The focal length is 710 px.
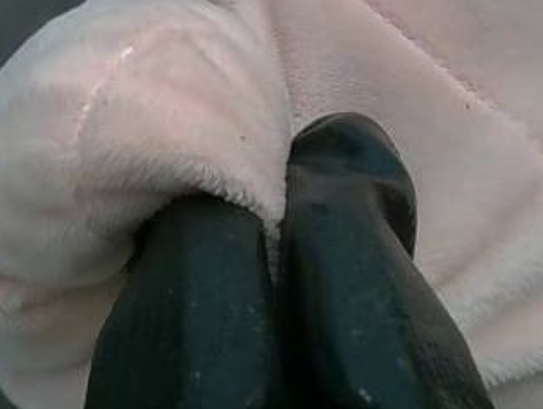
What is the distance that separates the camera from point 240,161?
2.89 inches

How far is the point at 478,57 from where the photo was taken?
10.9 cm

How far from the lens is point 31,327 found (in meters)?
0.097

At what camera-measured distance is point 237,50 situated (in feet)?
0.287

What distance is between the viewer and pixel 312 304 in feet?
0.212

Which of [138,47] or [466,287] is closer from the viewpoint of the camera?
[138,47]

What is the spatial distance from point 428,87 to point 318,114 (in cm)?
1.8

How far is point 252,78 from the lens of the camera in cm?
8.7

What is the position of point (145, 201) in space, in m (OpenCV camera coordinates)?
(-0.013, 0.000, 0.071)

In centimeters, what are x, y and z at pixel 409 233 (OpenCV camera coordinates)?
(1.6, 0.3, 8.3)

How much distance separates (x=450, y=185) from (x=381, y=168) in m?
0.024

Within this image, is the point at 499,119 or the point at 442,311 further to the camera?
the point at 499,119

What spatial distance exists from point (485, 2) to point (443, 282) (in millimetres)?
44

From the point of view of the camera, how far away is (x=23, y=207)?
77 mm

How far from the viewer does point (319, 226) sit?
70mm

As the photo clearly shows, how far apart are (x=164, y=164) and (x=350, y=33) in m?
0.049

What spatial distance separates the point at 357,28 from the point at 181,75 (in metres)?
0.040

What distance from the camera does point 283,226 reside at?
0.073 metres

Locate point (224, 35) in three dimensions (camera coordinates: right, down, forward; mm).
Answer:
(-6, -22, 88)

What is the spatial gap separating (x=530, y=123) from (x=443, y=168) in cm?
1.6

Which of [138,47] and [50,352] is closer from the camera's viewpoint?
[138,47]
